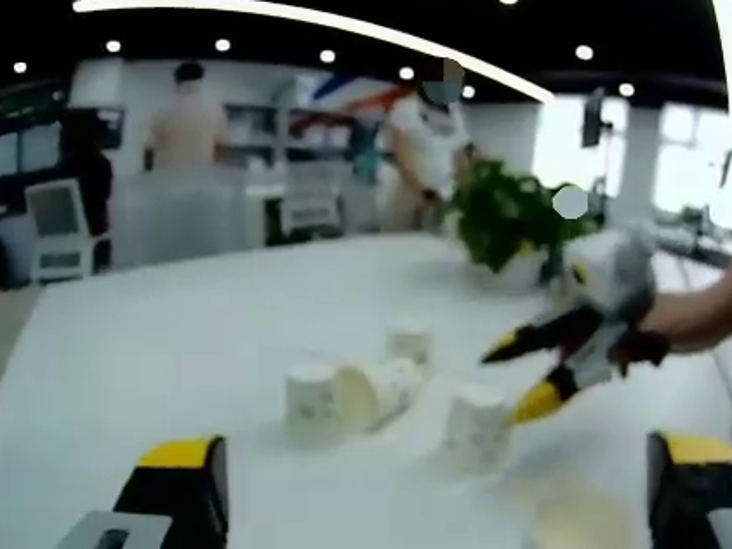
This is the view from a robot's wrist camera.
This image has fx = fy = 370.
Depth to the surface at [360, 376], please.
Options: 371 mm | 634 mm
371 mm
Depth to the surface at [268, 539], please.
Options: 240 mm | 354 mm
240 mm
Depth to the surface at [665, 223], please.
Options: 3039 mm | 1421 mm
3039 mm
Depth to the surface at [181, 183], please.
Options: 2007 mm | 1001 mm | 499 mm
1001 mm
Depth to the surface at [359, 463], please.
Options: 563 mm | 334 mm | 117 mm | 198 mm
334 mm
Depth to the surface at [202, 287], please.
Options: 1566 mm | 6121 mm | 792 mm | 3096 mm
792 mm
